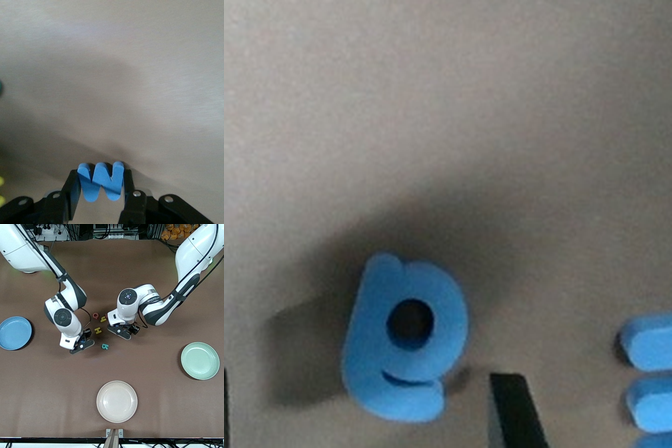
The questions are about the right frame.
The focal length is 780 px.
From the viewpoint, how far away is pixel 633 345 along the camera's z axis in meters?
0.166

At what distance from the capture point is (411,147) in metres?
0.160

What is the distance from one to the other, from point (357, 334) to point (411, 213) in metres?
0.028

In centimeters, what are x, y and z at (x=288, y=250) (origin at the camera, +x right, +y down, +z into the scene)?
(-3.4, 0.6, 16.5)

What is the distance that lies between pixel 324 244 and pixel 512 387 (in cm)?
4.8

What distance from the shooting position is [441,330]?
0.534 ft

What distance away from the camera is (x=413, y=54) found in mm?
155

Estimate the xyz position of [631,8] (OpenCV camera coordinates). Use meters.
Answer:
(0.037, -0.043, 0.154)

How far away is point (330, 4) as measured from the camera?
0.152 m

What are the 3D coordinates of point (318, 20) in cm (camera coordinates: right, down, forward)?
(-2.6, -4.1, 15.3)

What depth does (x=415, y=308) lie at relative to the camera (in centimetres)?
16.8

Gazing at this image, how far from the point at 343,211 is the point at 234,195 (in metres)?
0.023

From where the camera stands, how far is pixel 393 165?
161 millimetres

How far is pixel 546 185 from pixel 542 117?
0.014 meters

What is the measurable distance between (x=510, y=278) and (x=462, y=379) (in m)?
0.025

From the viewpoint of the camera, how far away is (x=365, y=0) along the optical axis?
15.2 centimetres

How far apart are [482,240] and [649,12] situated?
2.27 inches

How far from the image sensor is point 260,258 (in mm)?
166
